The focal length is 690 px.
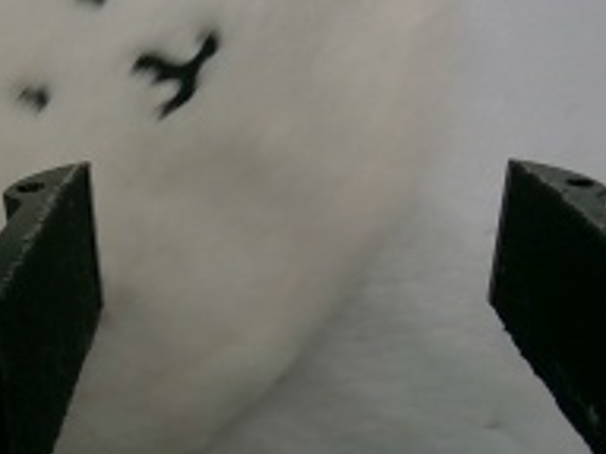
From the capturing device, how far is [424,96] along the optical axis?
0.156m

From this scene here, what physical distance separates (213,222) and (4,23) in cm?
8.3

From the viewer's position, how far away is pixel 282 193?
14.4 centimetres

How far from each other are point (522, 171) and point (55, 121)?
105 millimetres

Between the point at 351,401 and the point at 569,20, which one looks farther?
the point at 569,20

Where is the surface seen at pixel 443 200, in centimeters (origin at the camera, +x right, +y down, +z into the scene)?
(2.8, -0.5, 14.3)

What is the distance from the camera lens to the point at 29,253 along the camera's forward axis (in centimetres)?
7.8

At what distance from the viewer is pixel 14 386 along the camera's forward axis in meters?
0.070

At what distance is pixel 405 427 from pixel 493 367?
20mm

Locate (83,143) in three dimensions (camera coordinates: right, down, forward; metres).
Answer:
(-0.050, -0.019, 0.152)

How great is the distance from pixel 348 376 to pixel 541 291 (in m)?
0.043

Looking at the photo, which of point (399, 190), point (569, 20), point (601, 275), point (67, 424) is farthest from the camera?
point (569, 20)

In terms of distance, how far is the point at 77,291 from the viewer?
0.096 m

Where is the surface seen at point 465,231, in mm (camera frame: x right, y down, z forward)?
(32, 1, 139)

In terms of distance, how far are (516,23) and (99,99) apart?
9.9 centimetres

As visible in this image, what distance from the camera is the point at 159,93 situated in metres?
0.158

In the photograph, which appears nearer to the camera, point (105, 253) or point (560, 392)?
point (560, 392)

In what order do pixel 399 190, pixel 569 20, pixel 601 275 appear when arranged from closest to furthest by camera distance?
pixel 601 275 → pixel 399 190 → pixel 569 20

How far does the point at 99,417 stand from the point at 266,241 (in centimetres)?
4.7

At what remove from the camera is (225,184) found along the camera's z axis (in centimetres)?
14.6

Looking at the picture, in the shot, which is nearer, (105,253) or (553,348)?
(553,348)

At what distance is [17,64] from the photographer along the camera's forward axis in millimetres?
164

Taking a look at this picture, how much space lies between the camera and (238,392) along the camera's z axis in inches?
4.85
